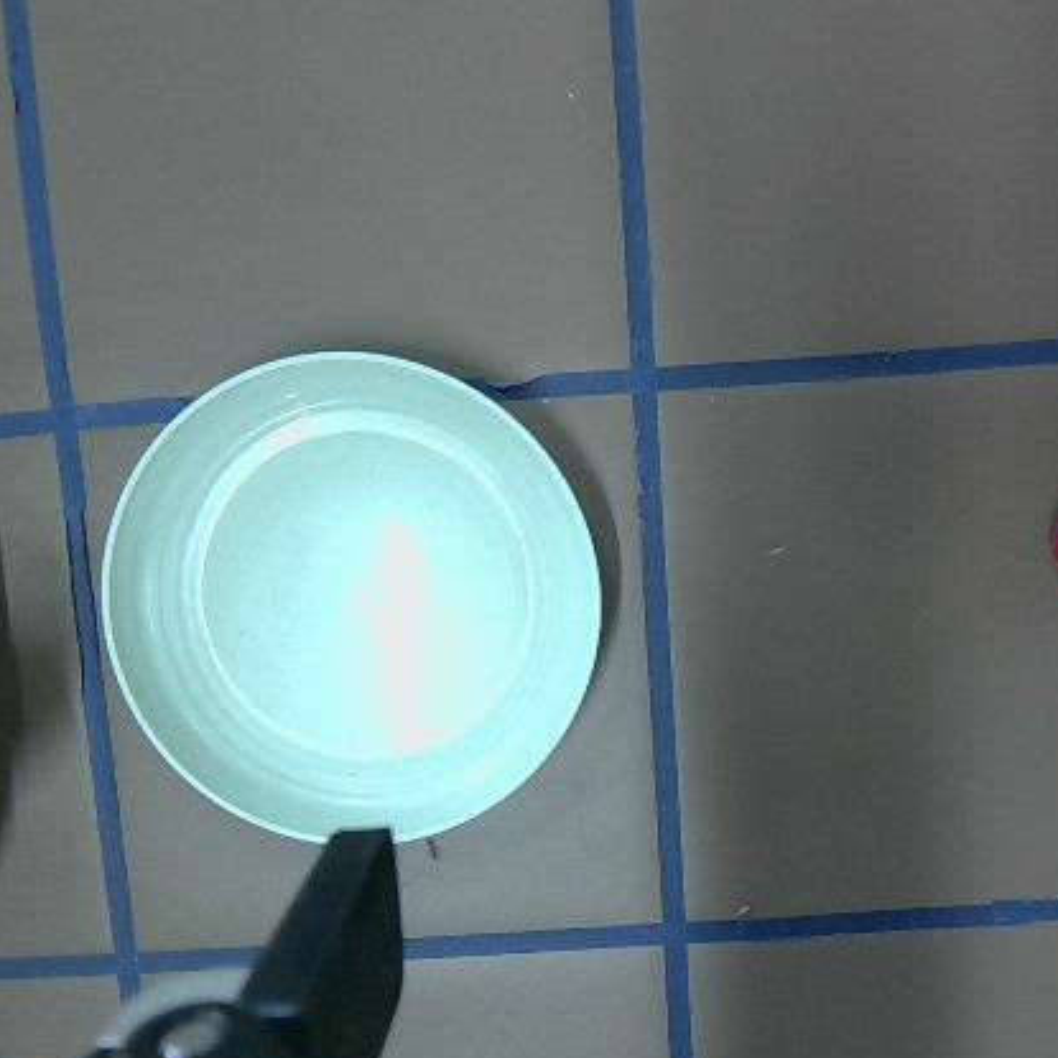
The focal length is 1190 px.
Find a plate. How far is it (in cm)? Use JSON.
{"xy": [355, 592], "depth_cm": 48.9}
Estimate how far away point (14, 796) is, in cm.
50.7
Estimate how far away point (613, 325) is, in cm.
48.0
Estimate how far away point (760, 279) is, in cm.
47.8
